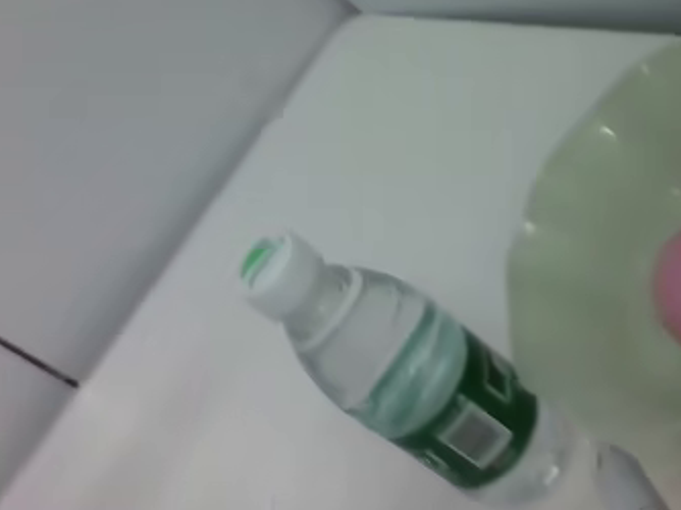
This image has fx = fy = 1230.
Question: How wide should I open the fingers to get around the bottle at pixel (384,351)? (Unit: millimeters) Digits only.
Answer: 56

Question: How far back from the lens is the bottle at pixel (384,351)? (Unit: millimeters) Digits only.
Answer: 504

